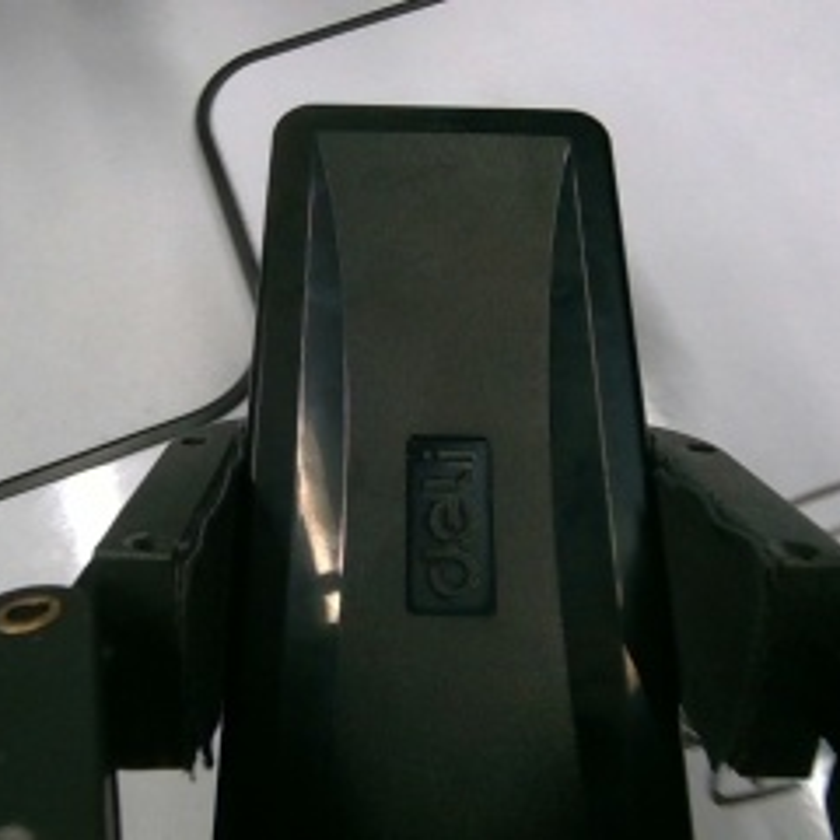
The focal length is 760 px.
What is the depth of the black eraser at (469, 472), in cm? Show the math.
Real size ≈ 4.0 cm
Opposite edges: (253, 470), (642, 475)
Apparent size = √((642 - 253)² + (475 - 470)²) = 389 px
Distance from the camera = focal length × real size / apparent size = 760 × 4.0 / 389 = 7.8 cm
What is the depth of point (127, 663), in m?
0.064
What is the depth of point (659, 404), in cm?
13.8
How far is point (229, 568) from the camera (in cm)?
7.6
